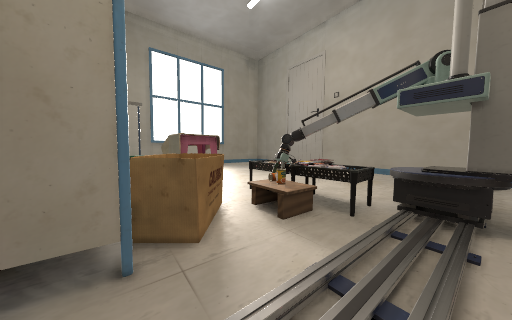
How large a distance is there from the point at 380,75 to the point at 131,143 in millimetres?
3351

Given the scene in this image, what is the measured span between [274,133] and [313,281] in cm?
398.3

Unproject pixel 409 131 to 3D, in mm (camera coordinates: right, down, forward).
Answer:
(1940, -360, 2359)

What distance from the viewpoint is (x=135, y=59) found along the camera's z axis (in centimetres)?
314.0

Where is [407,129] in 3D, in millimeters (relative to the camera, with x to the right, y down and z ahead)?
(1927, -388, 2375)

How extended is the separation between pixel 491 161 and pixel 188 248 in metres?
1.205

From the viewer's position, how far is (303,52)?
141.67 inches

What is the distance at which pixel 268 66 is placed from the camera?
439.5cm

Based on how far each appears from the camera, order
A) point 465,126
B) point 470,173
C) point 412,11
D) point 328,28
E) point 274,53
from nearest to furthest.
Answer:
point 470,173
point 465,126
point 412,11
point 328,28
point 274,53

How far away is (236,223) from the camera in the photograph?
85.9 centimetres

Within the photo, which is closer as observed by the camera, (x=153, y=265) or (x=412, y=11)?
(x=153, y=265)

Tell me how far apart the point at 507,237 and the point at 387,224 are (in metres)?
0.462

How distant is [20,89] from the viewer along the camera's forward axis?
0.372 meters

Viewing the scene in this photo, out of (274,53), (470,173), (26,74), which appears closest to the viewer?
(26,74)

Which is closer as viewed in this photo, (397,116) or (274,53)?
(397,116)

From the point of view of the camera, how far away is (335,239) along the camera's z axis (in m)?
0.716

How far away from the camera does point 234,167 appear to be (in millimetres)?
3337

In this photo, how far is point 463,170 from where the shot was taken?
839mm

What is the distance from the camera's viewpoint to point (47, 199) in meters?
0.402

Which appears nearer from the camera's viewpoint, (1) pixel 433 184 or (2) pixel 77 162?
(2) pixel 77 162

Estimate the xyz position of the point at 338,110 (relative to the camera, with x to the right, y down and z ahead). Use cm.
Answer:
(47.2, -28.3, 106.9)

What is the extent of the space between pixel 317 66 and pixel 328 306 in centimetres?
370.1

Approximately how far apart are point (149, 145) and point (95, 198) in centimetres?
327.8
